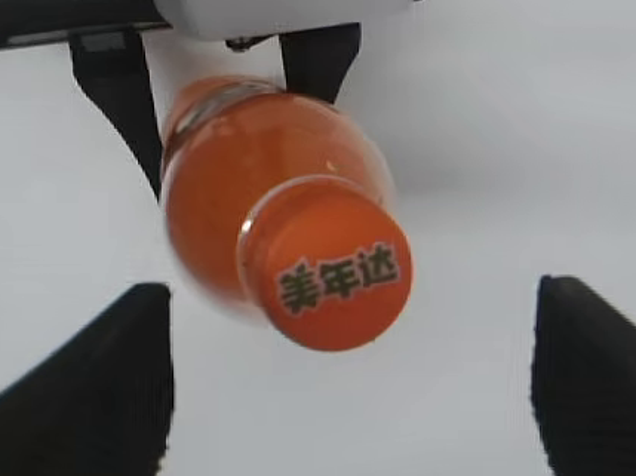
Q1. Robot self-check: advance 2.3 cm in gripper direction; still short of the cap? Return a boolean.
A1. false

